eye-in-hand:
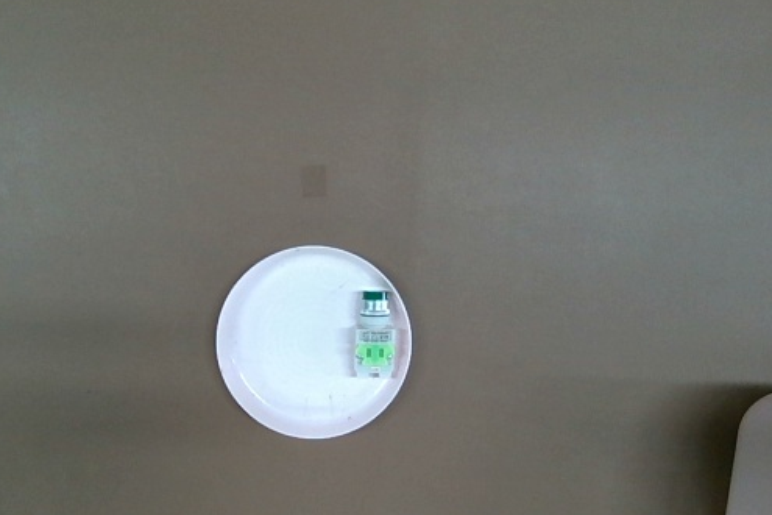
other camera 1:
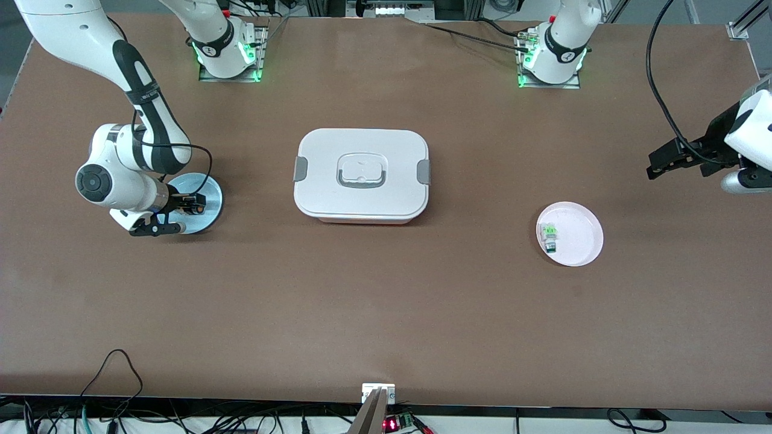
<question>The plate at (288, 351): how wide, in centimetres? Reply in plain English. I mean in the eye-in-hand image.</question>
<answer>The plate at (288, 351) has a width of 18.6 cm.</answer>
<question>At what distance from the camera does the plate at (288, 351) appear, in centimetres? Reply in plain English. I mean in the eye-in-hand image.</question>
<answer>The plate at (288, 351) appears at a camera distance of 58.6 cm.</answer>
